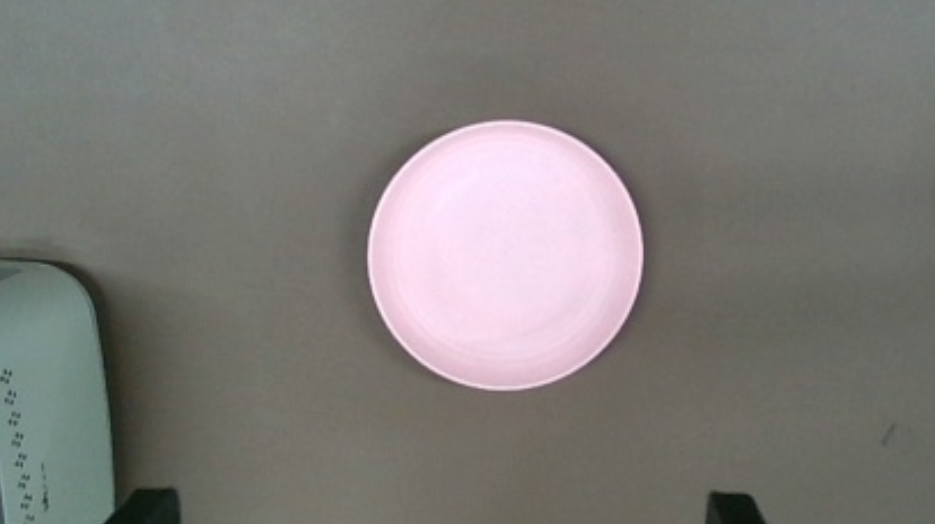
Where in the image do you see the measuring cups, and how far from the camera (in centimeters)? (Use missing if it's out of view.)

missing

